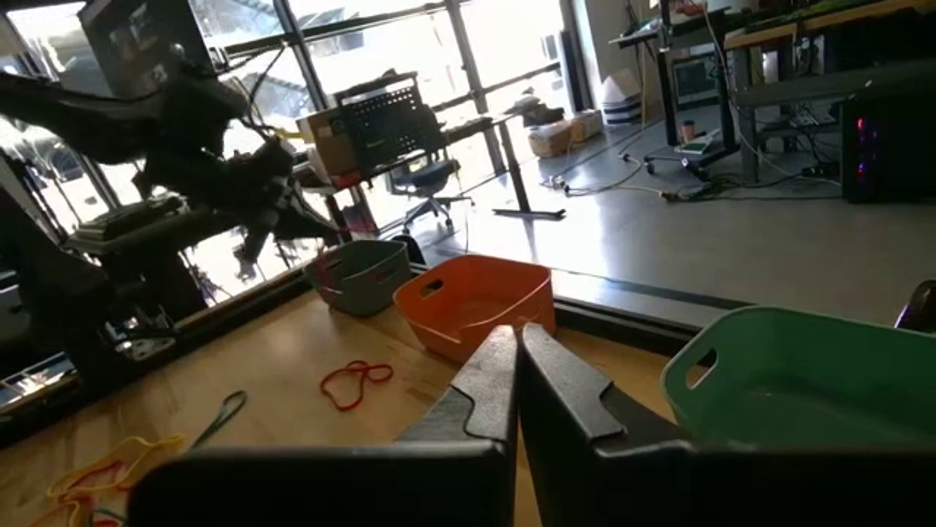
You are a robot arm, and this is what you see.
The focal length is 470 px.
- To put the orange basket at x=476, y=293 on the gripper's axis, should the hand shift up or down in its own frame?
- To aim directly at the orange basket at x=476, y=293, the end effector must shift, in its own frame, down.
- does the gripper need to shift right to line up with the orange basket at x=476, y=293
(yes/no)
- No.
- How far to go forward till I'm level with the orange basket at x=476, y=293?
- The along-axis distance from the fingertips to the orange basket at x=476, y=293 works out to 0.38m.
